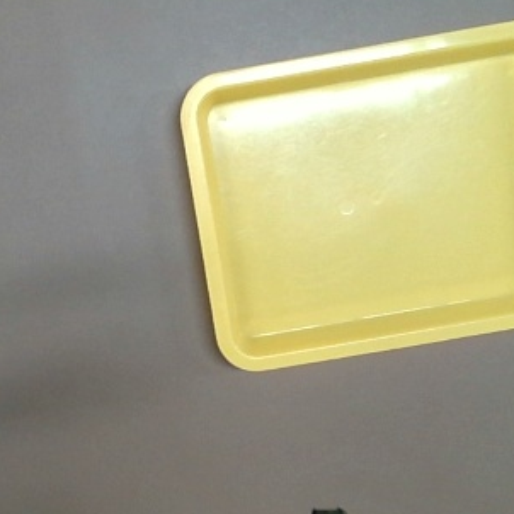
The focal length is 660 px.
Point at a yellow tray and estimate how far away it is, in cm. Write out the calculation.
Position in the image: (387, 188)
Edges: (368, 48), (418, 343)
Span in the image = √((418 − 368)² + (343 − 48)²) = 299 px
Physical span ≈ 26.2 cm
Distance = focal length × physical span ÷ span in the image = 660 × 26.2 ÷ 299 = 57.8 cm
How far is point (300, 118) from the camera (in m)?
0.584
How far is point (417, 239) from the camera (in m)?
0.603
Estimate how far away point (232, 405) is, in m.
0.632
